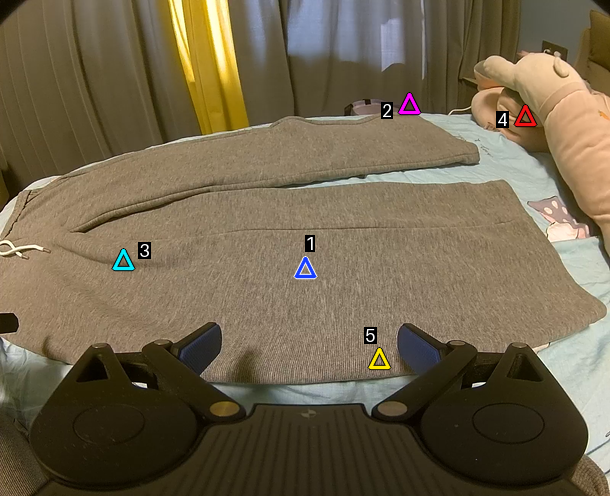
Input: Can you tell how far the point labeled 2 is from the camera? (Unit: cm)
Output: About 123.7 cm.
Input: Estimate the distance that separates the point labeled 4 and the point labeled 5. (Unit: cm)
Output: About 49.7 cm.
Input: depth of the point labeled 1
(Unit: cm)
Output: About 24.0 cm.
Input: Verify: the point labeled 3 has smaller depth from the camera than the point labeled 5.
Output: Nope.
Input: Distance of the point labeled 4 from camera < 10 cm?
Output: Nope.
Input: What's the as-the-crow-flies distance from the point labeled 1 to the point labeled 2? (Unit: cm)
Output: About 138.3 cm.
